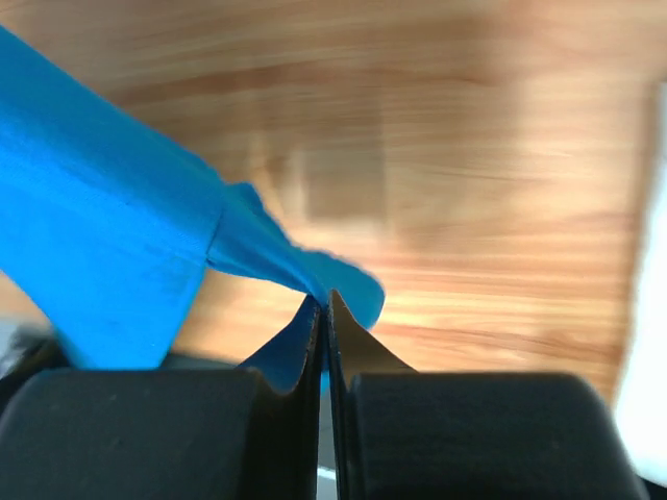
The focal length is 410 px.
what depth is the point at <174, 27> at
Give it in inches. 11.9 inches.
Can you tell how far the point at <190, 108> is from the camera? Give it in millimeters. 324 millimeters.
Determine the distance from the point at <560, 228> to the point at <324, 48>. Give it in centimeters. 19.3 centimeters.
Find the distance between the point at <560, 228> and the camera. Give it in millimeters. 256 millimeters.
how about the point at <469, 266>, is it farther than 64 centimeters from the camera No.
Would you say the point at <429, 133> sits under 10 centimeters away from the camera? No.
